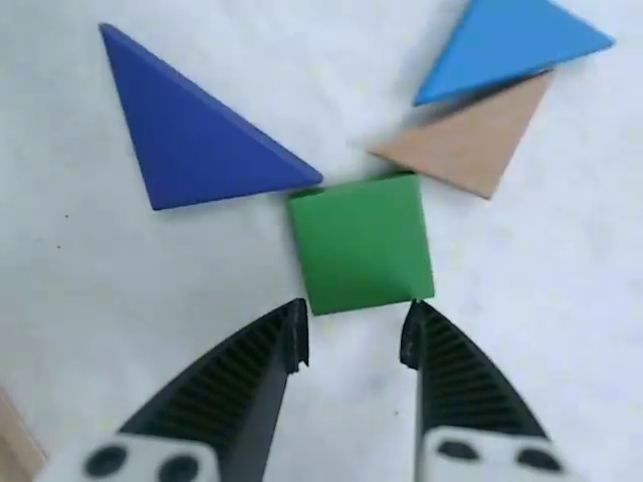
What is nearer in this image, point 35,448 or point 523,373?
point 523,373

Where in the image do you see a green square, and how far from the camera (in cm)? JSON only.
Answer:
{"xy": [362, 241], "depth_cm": 12.2}

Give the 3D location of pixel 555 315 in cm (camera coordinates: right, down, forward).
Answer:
(6.5, 2.2, 13.3)

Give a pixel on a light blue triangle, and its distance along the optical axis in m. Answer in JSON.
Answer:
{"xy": [508, 45], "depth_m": 0.102}

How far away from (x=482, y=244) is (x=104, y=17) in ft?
0.38

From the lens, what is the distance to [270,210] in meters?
0.13

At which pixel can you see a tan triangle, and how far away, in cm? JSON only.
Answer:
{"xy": [473, 140], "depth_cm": 11.1}

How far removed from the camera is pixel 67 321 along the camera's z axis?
5.78 inches

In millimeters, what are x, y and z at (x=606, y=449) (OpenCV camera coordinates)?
(88, 68, 147)

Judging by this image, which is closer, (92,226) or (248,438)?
(248,438)

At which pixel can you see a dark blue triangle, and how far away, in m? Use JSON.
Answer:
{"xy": [192, 130], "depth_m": 0.115}

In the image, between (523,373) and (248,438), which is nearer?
(248,438)

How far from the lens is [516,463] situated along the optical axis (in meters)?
0.07

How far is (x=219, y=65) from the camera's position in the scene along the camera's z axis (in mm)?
118

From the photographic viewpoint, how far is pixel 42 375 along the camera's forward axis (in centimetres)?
15.4

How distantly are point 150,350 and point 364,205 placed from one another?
0.284 feet

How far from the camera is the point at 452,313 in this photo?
0.14 metres

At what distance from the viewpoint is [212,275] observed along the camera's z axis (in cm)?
13.8

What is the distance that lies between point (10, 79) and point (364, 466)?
0.16 meters

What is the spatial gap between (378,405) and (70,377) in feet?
0.34

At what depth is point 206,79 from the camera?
0.12 m
